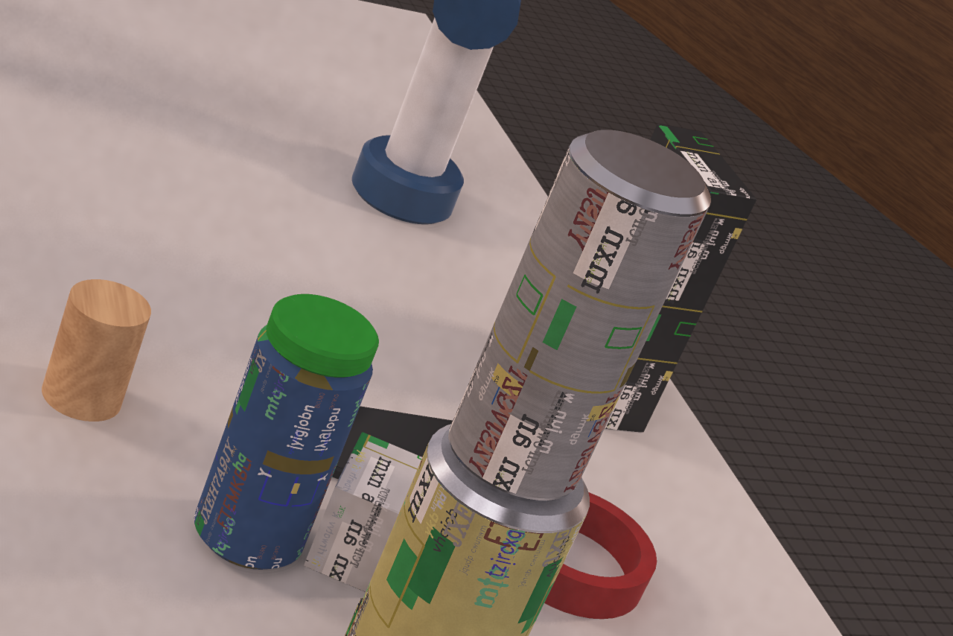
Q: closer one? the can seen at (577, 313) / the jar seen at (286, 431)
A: the can
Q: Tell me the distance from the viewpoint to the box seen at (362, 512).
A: approximately 41.2 inches
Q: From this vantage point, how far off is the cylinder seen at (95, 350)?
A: approximately 42.8 inches
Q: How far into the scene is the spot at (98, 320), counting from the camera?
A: approximately 42.5 inches
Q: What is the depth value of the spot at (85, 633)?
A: approximately 37.9 inches
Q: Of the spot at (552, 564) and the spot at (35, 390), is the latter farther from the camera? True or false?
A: true
